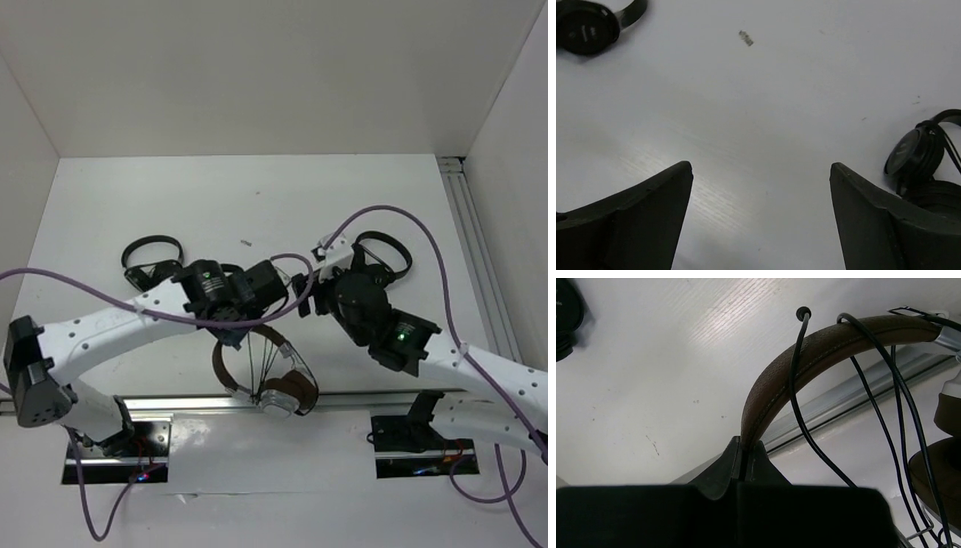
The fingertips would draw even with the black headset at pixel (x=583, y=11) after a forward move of 26.1 cm.
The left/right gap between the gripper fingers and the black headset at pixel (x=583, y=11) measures 23.0 cm to the left.
